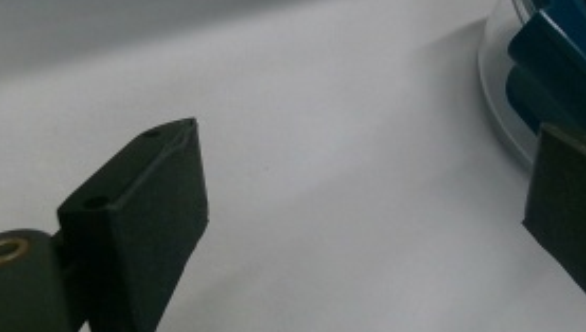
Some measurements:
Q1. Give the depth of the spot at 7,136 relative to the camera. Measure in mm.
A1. It's about 155 mm away.

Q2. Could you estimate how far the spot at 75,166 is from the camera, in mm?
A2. Roughly 154 mm from the viewpoint.

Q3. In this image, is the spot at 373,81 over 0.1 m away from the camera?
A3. Yes.

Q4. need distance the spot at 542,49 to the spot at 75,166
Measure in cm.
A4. ~15 cm

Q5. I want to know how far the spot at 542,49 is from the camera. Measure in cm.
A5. Approximately 14 cm.

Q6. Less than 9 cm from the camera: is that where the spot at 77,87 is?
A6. No.

